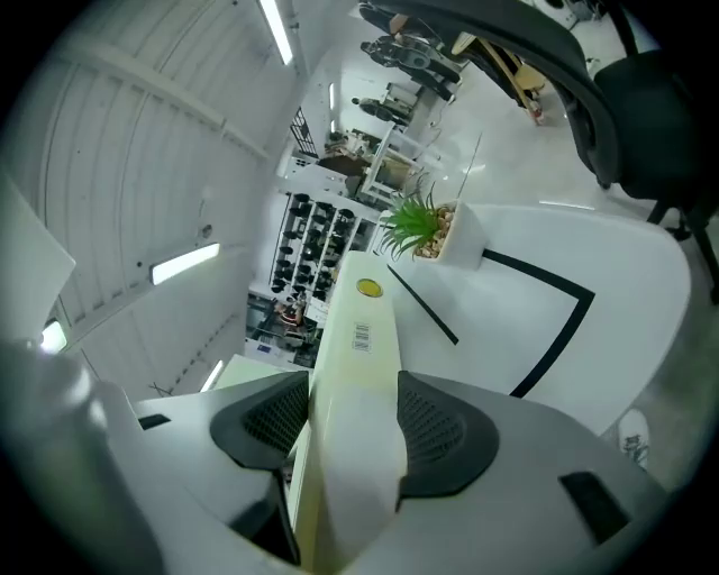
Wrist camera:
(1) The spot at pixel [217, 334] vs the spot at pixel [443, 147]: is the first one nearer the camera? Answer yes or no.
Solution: no
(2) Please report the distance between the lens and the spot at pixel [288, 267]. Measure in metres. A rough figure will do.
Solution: 3.2 m
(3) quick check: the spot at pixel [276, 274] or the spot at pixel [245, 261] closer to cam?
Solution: the spot at pixel [276, 274]
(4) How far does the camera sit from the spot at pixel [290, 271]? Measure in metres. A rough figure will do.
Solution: 3.2 m
